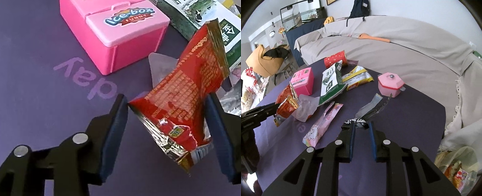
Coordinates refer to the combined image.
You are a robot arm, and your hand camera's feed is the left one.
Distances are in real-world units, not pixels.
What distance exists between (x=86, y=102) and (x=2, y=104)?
0.253 ft

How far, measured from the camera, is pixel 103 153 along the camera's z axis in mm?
79

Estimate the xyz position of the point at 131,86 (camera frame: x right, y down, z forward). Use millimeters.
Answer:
(10, -11, 189)

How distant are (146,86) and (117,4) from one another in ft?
0.27

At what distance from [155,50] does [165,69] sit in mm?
31

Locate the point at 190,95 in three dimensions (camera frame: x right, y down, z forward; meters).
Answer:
(0.038, -0.001, 0.109)

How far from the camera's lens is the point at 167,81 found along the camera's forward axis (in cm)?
11.3

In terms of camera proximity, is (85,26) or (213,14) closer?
(85,26)

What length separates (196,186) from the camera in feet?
0.48

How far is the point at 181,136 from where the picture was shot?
4.33 inches

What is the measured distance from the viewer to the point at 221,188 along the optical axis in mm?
144

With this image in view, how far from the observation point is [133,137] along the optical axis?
0.16 meters

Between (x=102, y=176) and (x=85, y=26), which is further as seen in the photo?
(x=85, y=26)

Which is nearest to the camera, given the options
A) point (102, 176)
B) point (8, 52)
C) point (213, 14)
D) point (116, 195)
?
point (102, 176)

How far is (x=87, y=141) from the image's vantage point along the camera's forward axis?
0.270 ft

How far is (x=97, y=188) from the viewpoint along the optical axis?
5.50 inches

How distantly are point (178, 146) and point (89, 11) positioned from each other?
0.13m
